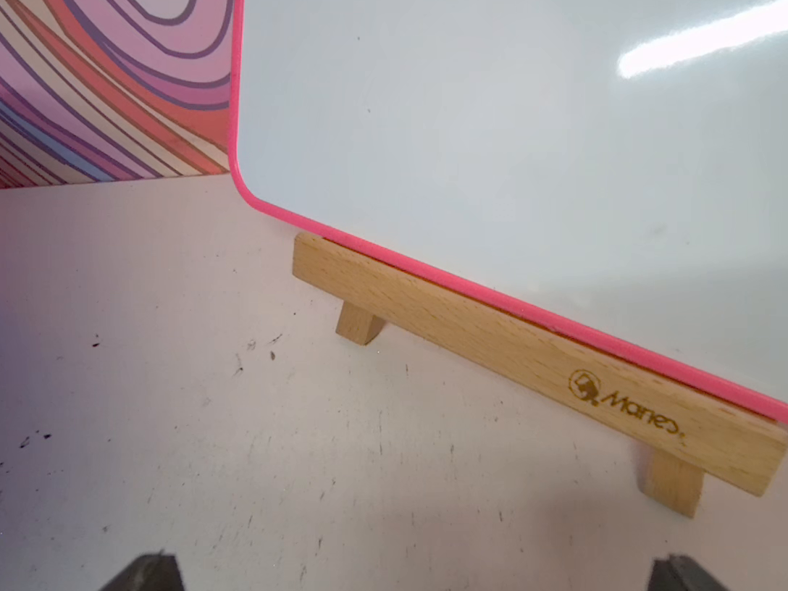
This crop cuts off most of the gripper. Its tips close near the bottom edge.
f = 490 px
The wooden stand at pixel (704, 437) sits 10.5 cm from the gripper's fingertips.
